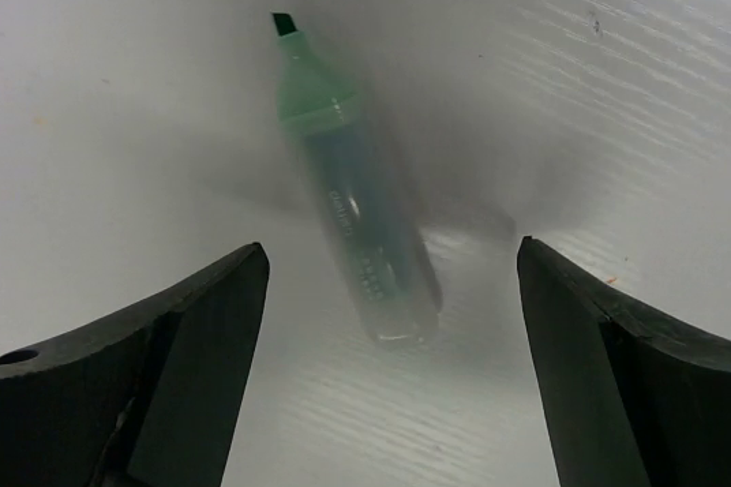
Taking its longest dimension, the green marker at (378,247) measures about 11.3 centimetres.
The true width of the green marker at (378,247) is 2.2 centimetres.
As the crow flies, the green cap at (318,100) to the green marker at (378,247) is 4.7 centimetres.
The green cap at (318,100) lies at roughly 14.4 centimetres from the camera.
